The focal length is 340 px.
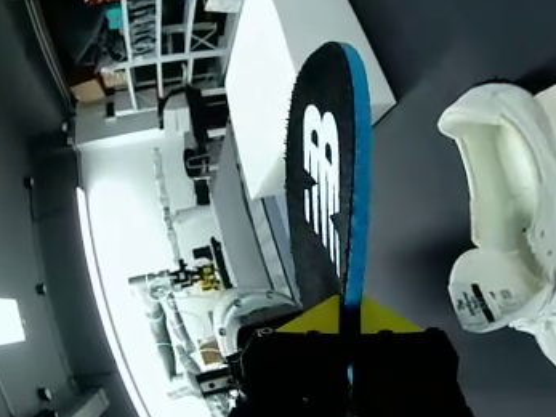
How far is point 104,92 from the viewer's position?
14.019ft

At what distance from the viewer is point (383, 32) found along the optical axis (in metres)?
0.41

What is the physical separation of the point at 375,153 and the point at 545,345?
1.224ft

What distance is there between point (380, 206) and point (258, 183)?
24.3 centimetres

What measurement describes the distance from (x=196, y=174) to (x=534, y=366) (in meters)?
3.64

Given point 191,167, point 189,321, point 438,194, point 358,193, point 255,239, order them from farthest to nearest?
1. point 189,321
2. point 191,167
3. point 255,239
4. point 438,194
5. point 358,193

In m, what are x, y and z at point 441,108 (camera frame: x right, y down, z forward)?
(0.193, -0.119, 0.355)

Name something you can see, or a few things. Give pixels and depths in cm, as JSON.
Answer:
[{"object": "shoe", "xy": [531, 246], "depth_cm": 17.4}]

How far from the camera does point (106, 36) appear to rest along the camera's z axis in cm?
292.1

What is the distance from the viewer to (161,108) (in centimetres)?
386.7

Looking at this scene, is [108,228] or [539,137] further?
[108,228]

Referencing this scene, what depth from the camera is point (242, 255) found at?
6.287ft

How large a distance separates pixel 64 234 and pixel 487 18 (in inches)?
204.15

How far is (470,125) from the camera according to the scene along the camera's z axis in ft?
0.74

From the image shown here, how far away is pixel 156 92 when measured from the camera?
15.029ft

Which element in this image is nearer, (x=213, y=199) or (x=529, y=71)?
(x=529, y=71)

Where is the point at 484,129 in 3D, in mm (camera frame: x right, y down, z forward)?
(175, -66, 242)

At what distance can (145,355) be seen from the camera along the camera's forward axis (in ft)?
13.81
